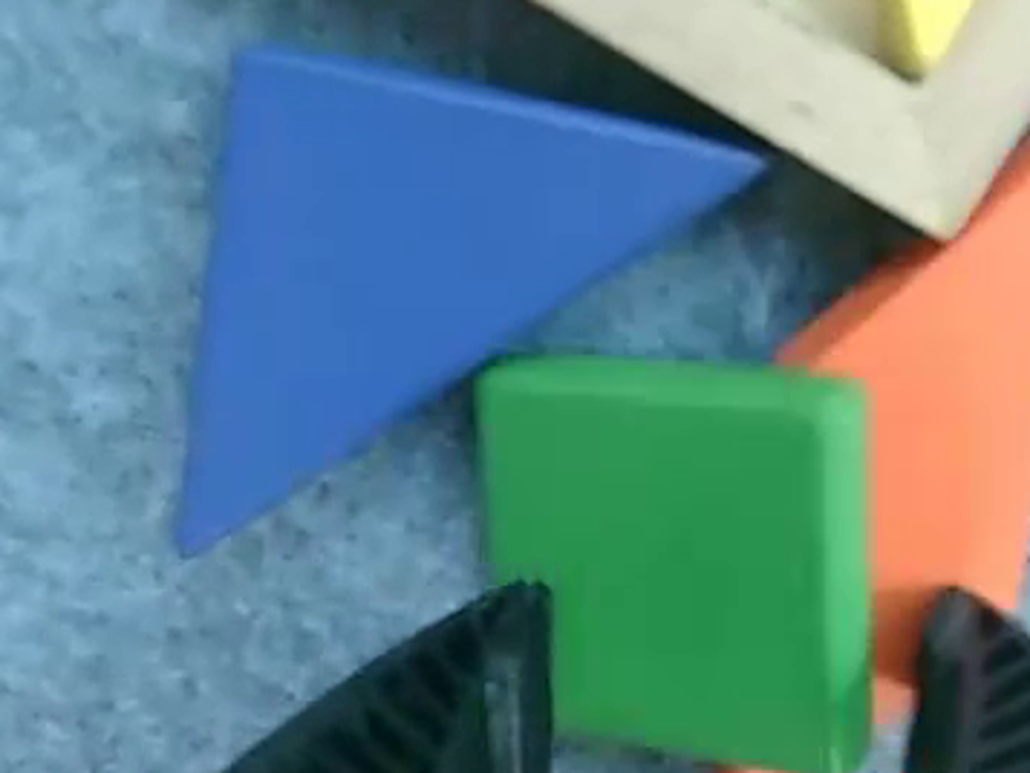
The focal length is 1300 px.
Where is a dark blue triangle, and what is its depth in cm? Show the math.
Pixel: (405, 217)
Opposite edges: (263, 49), (477, 364)
Apparent size = √((477 − 263)² + (364 − 49)²) = 381 px
Physical size ≈ 3.1 cm
Depth = focal length × physical size ÷ apparent size = 1300 × 3.1 ÷ 381 = 10.6 cm
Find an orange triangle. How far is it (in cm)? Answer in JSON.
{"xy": [956, 333], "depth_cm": 11.1}
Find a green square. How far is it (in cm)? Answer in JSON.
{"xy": [688, 500], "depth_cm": 11.0}
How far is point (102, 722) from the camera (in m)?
0.133
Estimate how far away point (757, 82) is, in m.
0.103
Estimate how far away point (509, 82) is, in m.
0.115
